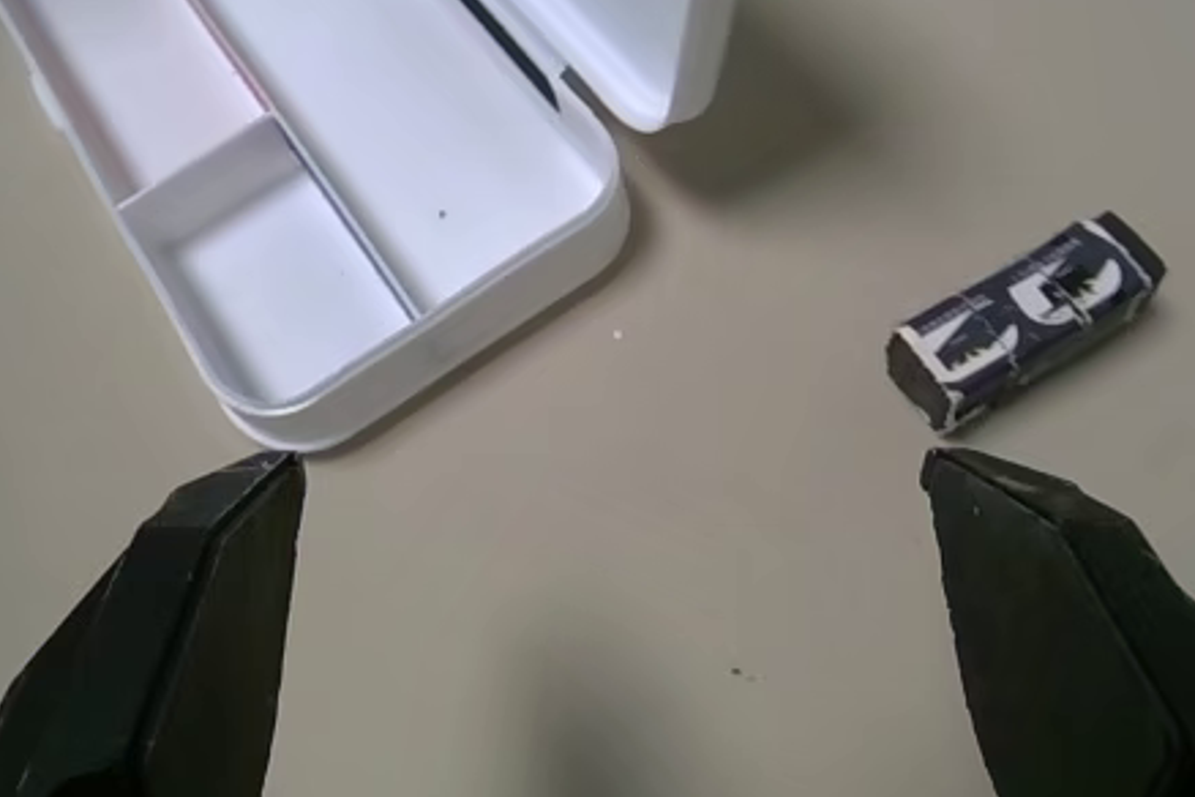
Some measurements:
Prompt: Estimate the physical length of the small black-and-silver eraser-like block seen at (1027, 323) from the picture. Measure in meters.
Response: About 0.046 meters

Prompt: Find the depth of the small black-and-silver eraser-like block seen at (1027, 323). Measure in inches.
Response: About 6.8 inches

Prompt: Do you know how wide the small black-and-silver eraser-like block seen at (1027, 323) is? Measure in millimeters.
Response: About 18 millimeters

